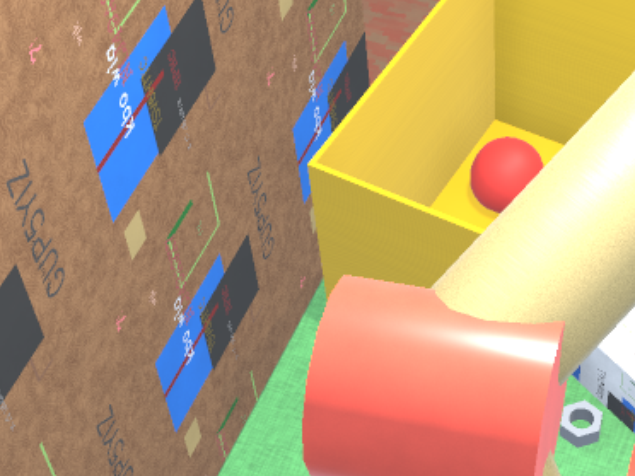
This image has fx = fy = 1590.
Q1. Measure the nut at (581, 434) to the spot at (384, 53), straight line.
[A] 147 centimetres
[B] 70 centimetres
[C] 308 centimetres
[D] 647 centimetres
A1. A

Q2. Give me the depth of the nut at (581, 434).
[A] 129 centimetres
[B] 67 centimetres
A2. A

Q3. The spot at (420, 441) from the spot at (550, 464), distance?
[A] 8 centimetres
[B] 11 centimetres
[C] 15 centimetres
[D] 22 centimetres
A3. A

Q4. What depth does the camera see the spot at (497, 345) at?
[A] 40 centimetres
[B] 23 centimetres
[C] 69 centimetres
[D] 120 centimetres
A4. C

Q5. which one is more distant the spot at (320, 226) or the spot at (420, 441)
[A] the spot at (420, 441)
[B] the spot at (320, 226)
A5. B

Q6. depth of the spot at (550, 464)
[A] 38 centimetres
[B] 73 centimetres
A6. B

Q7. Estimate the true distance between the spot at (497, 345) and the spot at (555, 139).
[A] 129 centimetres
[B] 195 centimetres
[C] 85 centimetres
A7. C

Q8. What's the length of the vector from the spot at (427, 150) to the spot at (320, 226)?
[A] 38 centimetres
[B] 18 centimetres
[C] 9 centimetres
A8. B

